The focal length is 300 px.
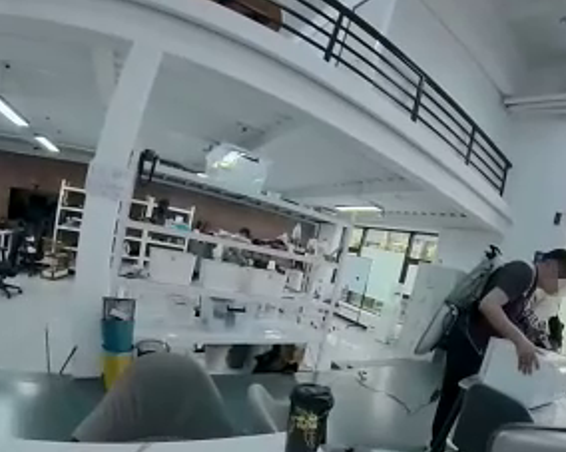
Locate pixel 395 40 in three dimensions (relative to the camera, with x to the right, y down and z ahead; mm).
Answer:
(1222, -2273, 3319)

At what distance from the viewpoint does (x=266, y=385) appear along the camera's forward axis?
2.337m

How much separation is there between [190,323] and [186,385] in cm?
185.3

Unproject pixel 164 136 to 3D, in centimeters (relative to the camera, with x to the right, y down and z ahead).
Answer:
(-178.7, -138.1, 463.6)

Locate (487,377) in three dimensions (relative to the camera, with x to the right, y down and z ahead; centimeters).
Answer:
(104.8, 75.0, 118.4)

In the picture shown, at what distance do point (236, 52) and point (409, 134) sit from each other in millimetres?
1798

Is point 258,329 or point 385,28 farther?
point 385,28

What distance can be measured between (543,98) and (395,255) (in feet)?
13.059

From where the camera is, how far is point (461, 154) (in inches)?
147.78

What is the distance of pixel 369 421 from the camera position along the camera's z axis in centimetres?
205.4

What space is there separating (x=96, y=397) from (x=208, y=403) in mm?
1402

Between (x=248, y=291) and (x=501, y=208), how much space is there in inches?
153.47

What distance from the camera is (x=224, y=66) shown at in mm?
2211

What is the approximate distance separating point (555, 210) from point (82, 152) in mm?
8355

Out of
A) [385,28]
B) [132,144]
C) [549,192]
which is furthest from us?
[549,192]

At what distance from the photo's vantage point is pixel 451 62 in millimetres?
3713

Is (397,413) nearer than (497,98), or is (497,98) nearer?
(397,413)

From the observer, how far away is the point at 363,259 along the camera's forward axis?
6.485 metres

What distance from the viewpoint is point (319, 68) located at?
2448 mm

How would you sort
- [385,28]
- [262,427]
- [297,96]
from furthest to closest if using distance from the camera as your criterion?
1. [385,28]
2. [297,96]
3. [262,427]

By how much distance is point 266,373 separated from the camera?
102.32 inches

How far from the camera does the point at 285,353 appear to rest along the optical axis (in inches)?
112.74

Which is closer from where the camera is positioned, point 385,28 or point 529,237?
point 385,28
